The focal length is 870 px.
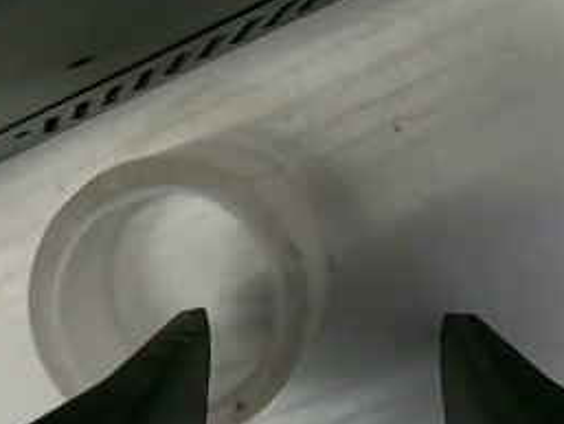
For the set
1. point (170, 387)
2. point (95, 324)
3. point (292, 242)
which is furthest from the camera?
point (95, 324)

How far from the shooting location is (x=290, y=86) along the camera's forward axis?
15.1cm

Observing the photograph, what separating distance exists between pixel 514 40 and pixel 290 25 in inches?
1.50

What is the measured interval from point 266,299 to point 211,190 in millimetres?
29

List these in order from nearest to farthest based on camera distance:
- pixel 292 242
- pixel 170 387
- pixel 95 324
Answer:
1. pixel 170 387
2. pixel 292 242
3. pixel 95 324

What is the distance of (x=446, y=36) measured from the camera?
14.3 cm

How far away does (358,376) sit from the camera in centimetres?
15.7

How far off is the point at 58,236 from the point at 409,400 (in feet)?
0.224

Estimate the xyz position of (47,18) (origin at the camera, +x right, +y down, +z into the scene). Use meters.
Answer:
(-0.023, -0.019, 0.086)

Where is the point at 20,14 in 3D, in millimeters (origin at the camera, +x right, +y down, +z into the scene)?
(-24, -18, 81)

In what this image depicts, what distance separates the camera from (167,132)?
0.159m

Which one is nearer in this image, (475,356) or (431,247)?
(475,356)

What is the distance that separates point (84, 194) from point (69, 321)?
0.025m

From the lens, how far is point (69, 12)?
0.285 feet

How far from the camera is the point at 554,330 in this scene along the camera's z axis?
146 millimetres

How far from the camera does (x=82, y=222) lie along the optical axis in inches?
5.76

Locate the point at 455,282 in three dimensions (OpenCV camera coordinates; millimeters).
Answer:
(30, 12, 150)

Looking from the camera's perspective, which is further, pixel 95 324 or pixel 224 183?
pixel 95 324

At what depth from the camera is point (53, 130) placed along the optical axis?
159 mm

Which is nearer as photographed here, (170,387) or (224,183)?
(170,387)

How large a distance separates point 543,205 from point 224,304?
2.36 inches

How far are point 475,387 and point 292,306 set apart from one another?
0.034 m

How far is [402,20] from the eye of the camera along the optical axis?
0.144m
